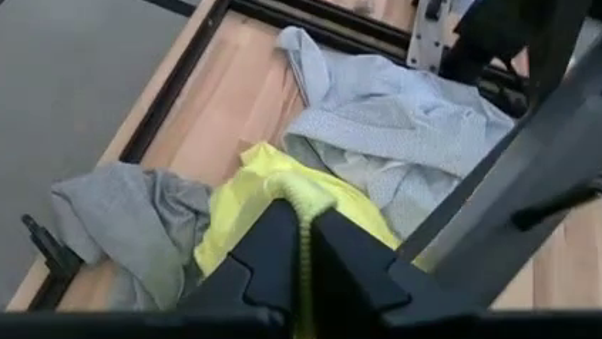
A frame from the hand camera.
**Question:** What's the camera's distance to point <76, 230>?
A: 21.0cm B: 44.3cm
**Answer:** B: 44.3cm

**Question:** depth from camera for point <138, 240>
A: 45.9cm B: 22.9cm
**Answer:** A: 45.9cm

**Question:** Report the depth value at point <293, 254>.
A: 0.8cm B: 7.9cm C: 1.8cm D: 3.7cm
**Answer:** B: 7.9cm

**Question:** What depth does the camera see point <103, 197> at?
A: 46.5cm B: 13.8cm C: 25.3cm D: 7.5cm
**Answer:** A: 46.5cm

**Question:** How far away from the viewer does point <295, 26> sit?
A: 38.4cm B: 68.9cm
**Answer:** B: 68.9cm

